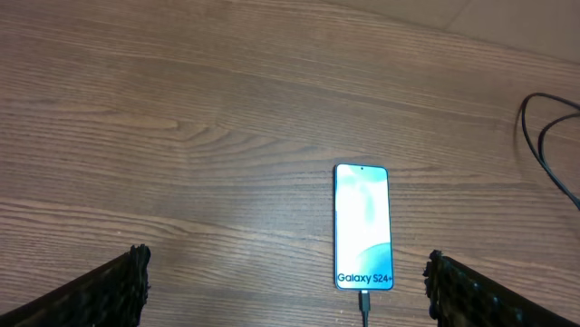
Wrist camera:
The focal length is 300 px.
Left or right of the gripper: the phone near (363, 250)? right
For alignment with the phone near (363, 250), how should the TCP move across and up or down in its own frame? right by 0.092 m, then down by 0.186 m
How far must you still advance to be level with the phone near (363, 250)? 0.213 m
